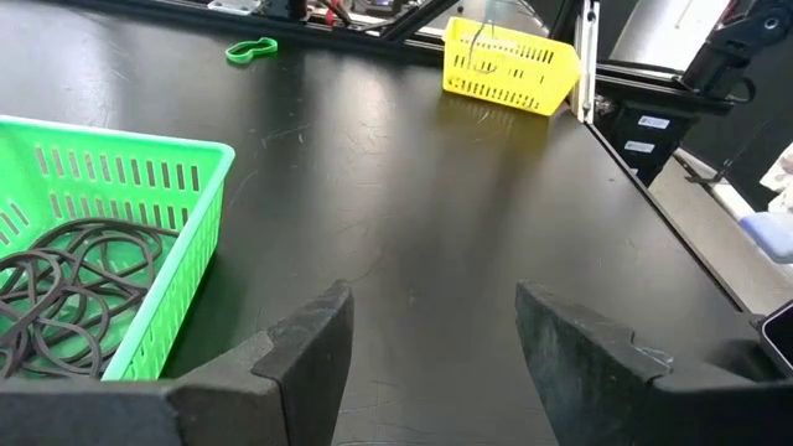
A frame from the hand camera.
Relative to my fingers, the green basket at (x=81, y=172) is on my left.
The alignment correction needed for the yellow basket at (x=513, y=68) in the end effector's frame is 4.3 inches to the right and 2.7 inches up.
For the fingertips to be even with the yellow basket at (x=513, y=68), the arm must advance 14.2 inches.
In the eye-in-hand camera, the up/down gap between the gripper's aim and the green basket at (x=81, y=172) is 0.5 inches up.
